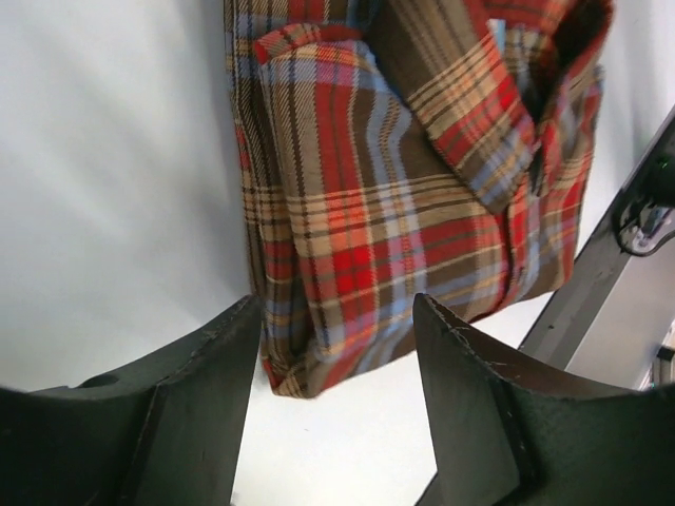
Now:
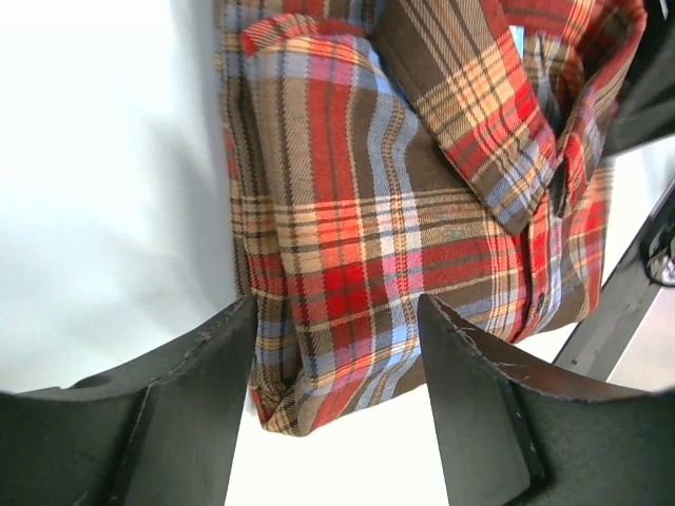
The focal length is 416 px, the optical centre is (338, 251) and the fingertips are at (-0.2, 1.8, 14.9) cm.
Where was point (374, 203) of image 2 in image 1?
[376, 191]
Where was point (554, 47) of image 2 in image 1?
[532, 38]
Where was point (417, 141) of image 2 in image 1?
[409, 133]
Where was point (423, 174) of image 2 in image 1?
[415, 163]
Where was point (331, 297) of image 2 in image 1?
[340, 277]
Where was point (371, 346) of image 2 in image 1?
[374, 317]
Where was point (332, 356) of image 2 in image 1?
[341, 328]
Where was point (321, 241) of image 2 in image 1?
[330, 228]
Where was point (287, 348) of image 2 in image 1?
[296, 323]
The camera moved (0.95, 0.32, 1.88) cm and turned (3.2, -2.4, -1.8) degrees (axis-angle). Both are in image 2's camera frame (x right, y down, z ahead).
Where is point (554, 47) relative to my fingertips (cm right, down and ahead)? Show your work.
Same point in image 1: (532, 38)
Lens distortion: small
Without the rotation = (532, 38) rotated by (-3.2, 2.4, 1.8) degrees = (554, 69)
Parallax in y = 69 − 47 = 22 px
Pixels from centre = 69 − 251 = -182 px
Depth = (focal length × move down − pixels from centre × move ahead) ÷ parallax = (416 × 0.32 − (-182) × 1.88) ÷ 22 = (133.12 − (-342.16)) ÷ 22 = 475.28 ÷ 22 = 21.6 cm
Right of the camera = (x − centre x) × depth ÷ focal length = (554 − 338) × 21.6 ÷ 416 = 11.2 cm
Down from the camera = (y − centre y) × depth ÷ focal length = (47 − 251) × 21.6 ÷ 416 = -10.6 cm
From the fingertips = (right, down, depth) − fingertips = (11.2, -10.6, 21.6) − (-0.2, 1.8, 14.9) = (11.4, -12.4, 6.7) cm
Would the fingertips close on that exact spot? no
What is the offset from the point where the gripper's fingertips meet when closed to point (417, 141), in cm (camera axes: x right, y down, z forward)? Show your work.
Same point in image 1: (409, 133)
Lens distortion: small
Without the rotation = (409, 133) rotated by (-3.2, 2.4, 1.8) degrees = (429, 159)
Parallax in y = 159 − 141 = 18 px
Pixels from centre = 159 − 251 = -92 px
Depth = (focal length × move down − pixels from centre × move ahead) ÷ parallax = (416 × 0.32 − (-92) × 1.88) ÷ 18 = (133.12 − (-172.96)) ÷ 18 = 306.08 ÷ 18 = 17.0 cm
Right of the camera = (x − centre x) × depth ÷ focal length = (417 − 338) × 17.0 ÷ 416 = 3.2 cm
Down from the camera = (y − centre y) × depth ÷ focal length = (141 − 251) × 17.0 ÷ 416 = -4.5 cm
From the fingertips = (right, down, depth) − fingertips = (3.2, -4.5, 17.0) − (-0.2, 1.8, 14.9) = (3.4, -6.3, 2.1) cm
Would the fingertips close on that exact spot? no
